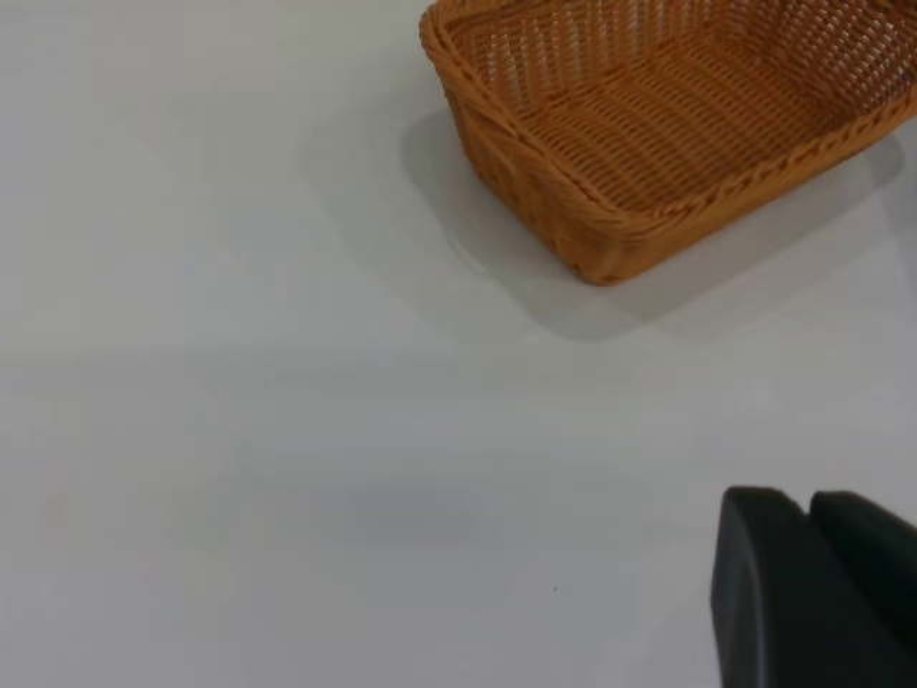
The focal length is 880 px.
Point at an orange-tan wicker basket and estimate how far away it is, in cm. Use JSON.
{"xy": [632, 125], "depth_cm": 57.1}
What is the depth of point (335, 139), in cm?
56.2
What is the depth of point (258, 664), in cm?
38.3
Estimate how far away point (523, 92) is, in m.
0.565
